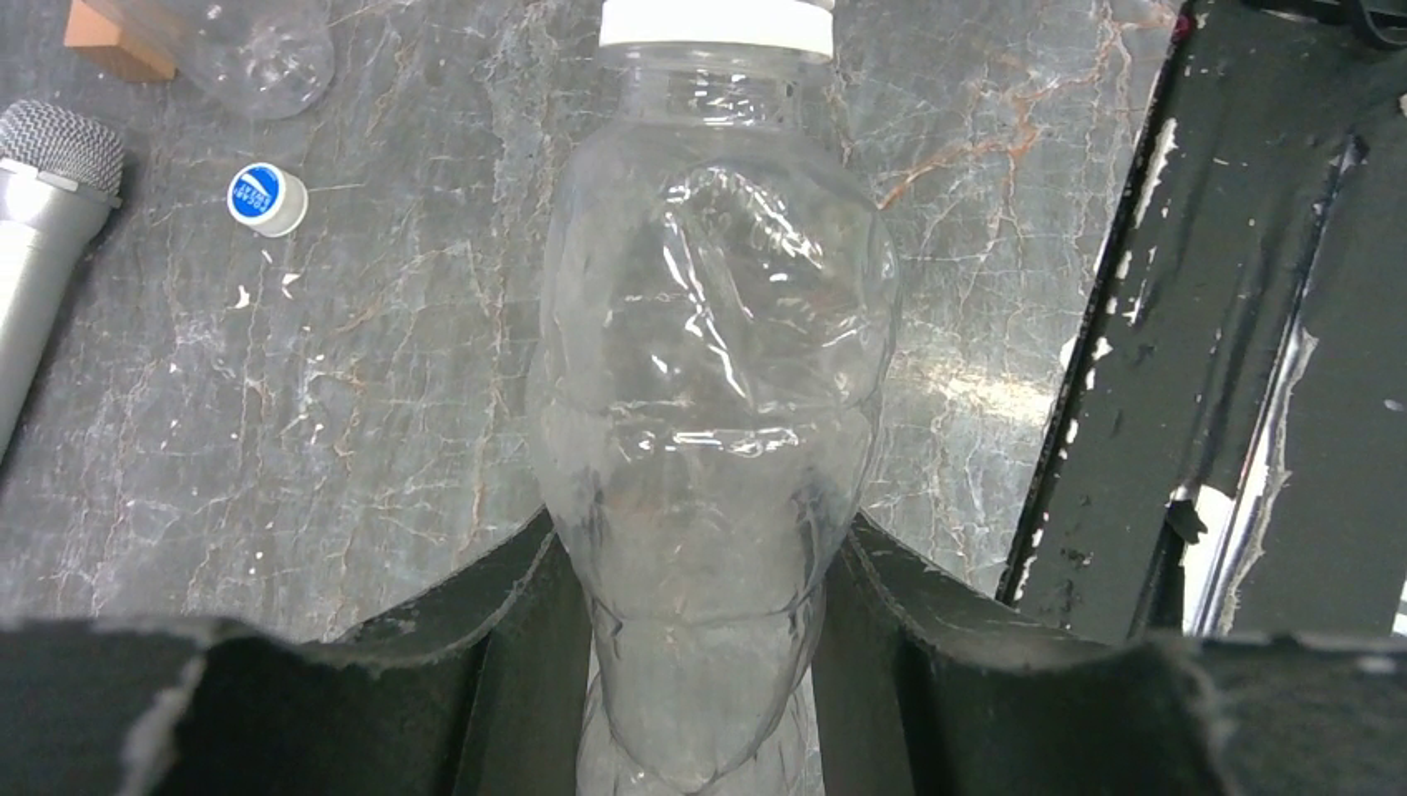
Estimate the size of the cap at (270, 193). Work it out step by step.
Real size ≈ 2.9 cm
Edge pixels: (252, 227), (283, 171)
Size in the image = √((283 − 252)² + (227 − 171)²) = 64 px
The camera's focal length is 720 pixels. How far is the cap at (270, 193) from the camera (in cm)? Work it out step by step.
Distance = focal length × real size / size in the image = 720 × 2.9 / 64 = 32.6 cm
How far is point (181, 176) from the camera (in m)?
0.345
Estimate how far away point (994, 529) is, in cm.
26.3
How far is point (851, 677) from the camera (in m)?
0.099
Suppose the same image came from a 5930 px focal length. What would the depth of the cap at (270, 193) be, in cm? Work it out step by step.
Distance = focal length × real size / size in the image = 5930 × 2.9 / 64 = 268.7 cm
